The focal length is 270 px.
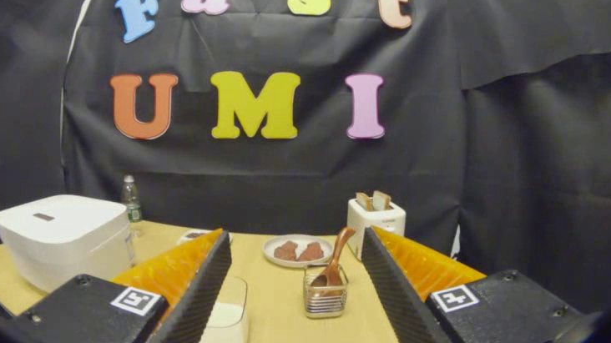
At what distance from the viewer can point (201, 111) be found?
3.230 ft

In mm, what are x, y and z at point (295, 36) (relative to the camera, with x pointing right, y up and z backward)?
(-38, 639, -998)

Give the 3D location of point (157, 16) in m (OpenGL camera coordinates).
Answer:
(-0.644, 0.734, -0.843)

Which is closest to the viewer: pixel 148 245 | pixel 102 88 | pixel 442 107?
pixel 148 245

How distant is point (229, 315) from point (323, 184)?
0.779 m

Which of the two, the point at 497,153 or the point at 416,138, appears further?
the point at 416,138

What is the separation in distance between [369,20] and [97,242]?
132.6 cm

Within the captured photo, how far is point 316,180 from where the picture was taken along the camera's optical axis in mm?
1128

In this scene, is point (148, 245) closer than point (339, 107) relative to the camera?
Yes

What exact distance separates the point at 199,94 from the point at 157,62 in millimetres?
249

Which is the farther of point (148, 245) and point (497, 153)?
point (497, 153)

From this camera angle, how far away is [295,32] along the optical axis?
995 mm

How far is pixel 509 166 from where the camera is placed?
0.807 m

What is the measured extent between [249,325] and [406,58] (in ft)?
4.029

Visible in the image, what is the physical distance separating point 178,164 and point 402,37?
1.181 metres

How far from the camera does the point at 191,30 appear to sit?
0.899 metres

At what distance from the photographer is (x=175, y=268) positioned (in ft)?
0.348

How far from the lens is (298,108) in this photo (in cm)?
105.2

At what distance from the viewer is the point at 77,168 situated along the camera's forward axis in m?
0.841

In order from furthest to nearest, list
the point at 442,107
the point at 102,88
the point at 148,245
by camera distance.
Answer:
the point at 442,107 > the point at 102,88 > the point at 148,245

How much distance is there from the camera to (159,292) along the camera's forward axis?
0.085 meters

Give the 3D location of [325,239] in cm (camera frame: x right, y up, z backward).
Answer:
(6.5, -25.6, -85.4)

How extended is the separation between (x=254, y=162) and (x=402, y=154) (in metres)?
0.626
